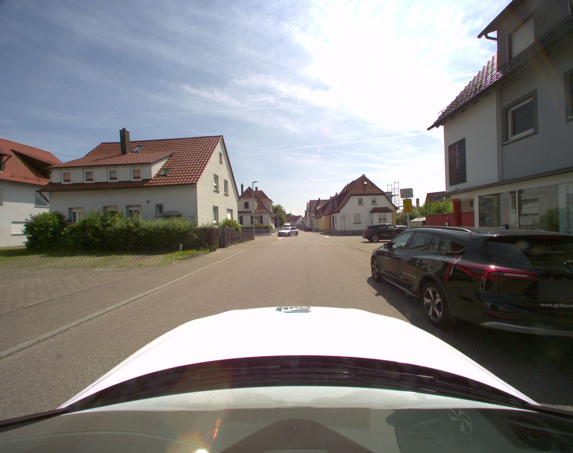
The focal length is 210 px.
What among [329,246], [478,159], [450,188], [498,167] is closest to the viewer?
[498,167]

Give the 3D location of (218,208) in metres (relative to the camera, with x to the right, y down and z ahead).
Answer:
(-6.22, -1.43, 18.56)

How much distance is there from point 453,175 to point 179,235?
14953 mm

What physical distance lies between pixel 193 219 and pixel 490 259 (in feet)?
43.4

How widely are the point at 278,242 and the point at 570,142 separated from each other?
685 inches

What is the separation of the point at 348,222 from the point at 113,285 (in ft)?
102

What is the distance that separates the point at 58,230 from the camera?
13.3m

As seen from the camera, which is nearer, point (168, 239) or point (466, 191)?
point (466, 191)

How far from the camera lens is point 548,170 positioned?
6.42 meters

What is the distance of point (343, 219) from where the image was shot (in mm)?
33484

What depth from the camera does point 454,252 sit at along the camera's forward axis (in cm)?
304

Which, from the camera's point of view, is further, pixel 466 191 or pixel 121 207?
pixel 121 207

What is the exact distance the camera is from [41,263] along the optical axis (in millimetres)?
9588

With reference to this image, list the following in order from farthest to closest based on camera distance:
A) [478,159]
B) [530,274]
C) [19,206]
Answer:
[19,206], [478,159], [530,274]

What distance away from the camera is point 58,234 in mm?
13139

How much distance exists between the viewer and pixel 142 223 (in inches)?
493

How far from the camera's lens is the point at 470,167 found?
9.73m

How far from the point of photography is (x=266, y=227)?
3770 cm

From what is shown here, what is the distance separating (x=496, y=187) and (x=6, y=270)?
1930 cm

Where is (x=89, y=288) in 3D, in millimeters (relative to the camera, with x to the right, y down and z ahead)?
(-4977, 1552, 5303)

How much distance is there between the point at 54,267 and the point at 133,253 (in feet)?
10.8

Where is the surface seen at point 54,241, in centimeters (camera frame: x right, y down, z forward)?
(-1431, 97, 1301)

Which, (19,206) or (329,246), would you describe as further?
(19,206)
